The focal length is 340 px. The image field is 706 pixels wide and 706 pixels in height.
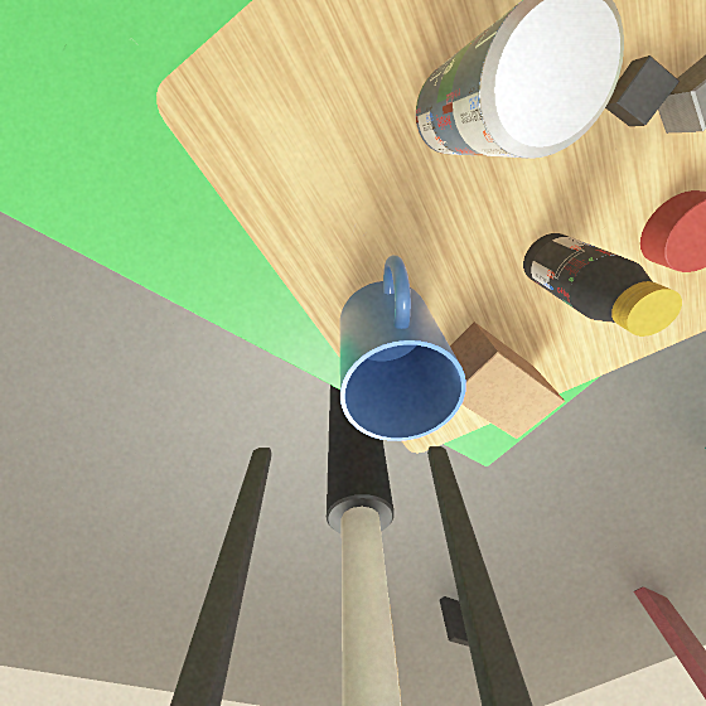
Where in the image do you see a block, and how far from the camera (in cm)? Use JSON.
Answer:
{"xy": [641, 91], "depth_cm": 22.5}

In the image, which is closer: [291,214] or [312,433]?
[291,214]

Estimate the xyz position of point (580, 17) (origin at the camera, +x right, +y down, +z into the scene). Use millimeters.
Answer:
(79, -116, 118)

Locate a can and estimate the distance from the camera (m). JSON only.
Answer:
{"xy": [525, 81], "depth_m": 0.126}

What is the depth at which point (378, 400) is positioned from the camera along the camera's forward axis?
0.286 meters

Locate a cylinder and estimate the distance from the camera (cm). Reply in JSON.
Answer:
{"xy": [677, 233], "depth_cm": 26.4}

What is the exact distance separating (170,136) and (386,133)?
0.154 meters

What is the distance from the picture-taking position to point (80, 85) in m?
0.226

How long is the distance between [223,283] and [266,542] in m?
2.021

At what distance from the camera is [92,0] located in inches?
8.11

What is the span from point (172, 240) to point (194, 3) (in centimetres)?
14.9

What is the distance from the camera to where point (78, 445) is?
1497 mm

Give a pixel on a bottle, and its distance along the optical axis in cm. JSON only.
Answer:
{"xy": [601, 284], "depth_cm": 21.6}

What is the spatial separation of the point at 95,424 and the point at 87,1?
1.625 metres

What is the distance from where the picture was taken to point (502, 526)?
1.938 metres

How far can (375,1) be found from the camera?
211mm

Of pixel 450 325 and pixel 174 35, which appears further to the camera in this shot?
pixel 450 325

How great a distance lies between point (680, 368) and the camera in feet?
4.629

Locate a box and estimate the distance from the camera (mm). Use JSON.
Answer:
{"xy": [502, 383], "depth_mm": 294}

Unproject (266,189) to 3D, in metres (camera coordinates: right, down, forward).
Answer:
(-0.066, -0.125, 0.262)

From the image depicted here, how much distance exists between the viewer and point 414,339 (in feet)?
0.690

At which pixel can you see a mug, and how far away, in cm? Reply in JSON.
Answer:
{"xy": [396, 375], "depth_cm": 31.8}

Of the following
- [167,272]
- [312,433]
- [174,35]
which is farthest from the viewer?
[312,433]
